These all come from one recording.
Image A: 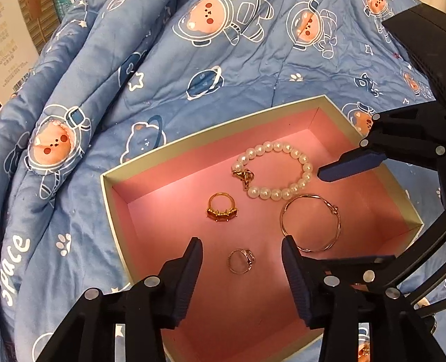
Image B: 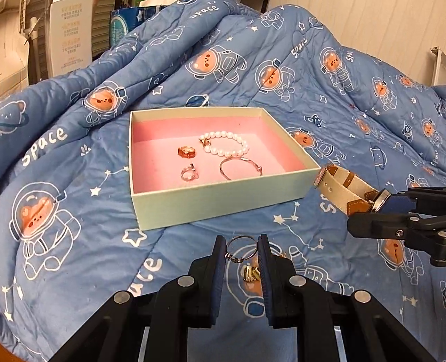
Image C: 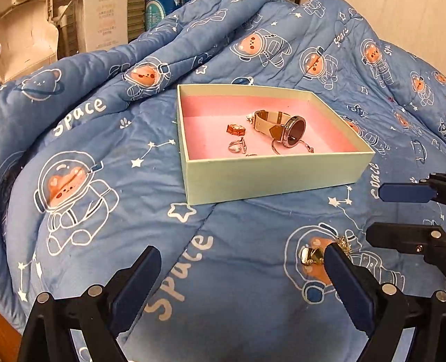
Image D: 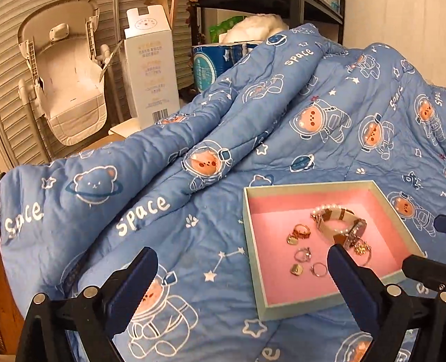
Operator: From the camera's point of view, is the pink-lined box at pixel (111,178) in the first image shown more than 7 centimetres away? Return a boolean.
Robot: true
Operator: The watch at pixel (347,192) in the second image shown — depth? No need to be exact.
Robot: about 13 centimetres
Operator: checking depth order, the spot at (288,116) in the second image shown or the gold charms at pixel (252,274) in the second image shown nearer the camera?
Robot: the gold charms at pixel (252,274) in the second image shown
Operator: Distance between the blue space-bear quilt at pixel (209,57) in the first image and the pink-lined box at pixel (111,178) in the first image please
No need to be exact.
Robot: about 17 centimetres
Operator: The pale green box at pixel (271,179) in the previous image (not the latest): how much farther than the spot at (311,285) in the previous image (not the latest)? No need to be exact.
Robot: about 4 centimetres
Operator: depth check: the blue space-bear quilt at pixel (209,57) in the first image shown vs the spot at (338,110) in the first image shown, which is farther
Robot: the blue space-bear quilt at pixel (209,57) in the first image shown
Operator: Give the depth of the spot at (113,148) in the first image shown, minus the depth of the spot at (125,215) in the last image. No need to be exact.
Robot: -6 centimetres
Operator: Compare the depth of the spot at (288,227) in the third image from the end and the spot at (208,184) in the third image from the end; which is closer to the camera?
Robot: the spot at (208,184) in the third image from the end
